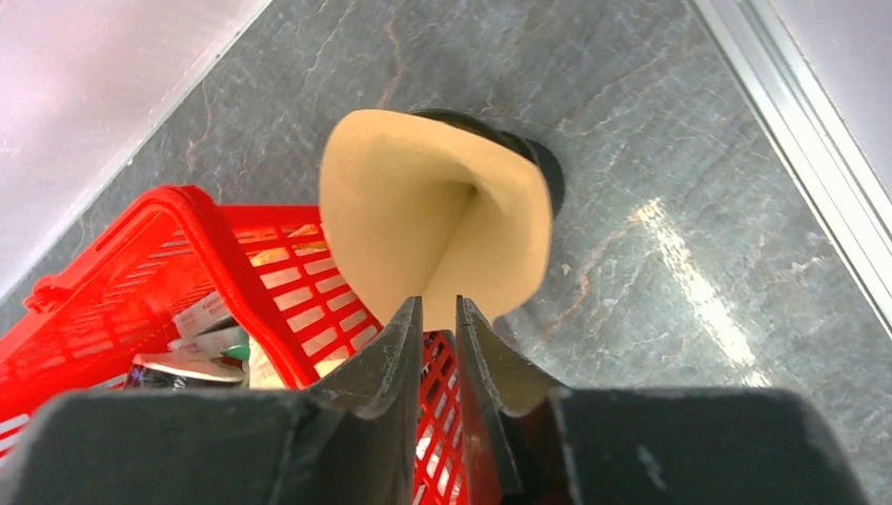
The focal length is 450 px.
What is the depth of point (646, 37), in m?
0.36
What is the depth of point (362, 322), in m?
0.34
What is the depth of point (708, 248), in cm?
37.4
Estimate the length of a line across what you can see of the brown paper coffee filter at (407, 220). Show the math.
Real size ≈ 10.7 cm
Endpoints: (320, 203), (548, 248)
Size in the image = √((548 − 320)² + (248 − 203)²) = 232 px
